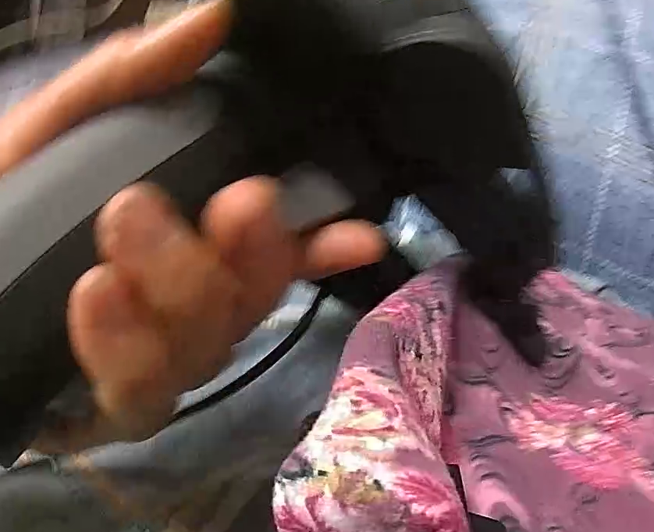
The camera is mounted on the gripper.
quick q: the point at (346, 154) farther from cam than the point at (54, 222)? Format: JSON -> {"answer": true}
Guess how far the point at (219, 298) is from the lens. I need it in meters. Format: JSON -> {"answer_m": 0.103}
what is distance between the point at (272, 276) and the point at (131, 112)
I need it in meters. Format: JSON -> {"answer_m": 0.052}
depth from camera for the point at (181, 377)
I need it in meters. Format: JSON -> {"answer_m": 0.104}
